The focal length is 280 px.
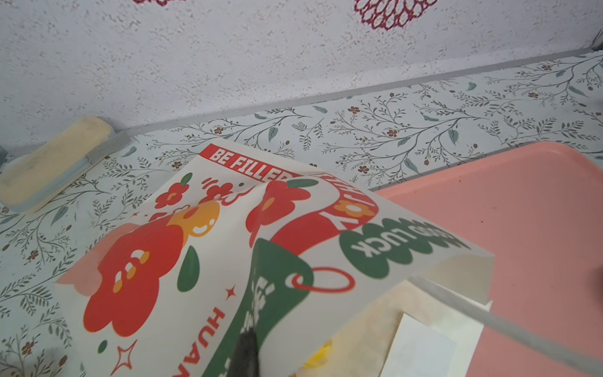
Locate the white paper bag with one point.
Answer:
(182,268)

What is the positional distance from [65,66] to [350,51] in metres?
0.472

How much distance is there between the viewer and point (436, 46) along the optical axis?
573mm

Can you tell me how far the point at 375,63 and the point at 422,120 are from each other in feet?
0.460

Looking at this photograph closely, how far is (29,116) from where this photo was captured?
420 mm

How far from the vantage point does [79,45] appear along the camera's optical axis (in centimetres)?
37.4

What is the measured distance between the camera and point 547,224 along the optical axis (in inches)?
15.72

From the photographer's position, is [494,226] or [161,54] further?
[161,54]

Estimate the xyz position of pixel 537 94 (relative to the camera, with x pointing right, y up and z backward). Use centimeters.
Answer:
(39.0, 14.9, -55.1)

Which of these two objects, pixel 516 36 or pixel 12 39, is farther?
pixel 516 36

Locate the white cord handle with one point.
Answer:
(533, 338)

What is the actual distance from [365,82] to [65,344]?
0.592 meters

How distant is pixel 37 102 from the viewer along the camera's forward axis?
0.409 m

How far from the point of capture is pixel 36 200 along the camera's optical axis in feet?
1.154

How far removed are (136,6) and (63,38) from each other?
0.119 metres

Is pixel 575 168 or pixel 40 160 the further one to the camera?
pixel 575 168

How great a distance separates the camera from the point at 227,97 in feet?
1.680

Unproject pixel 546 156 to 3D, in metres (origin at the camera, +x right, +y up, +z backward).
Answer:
(0.340, 0.043, -0.465)

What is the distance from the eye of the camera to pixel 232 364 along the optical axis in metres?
0.079
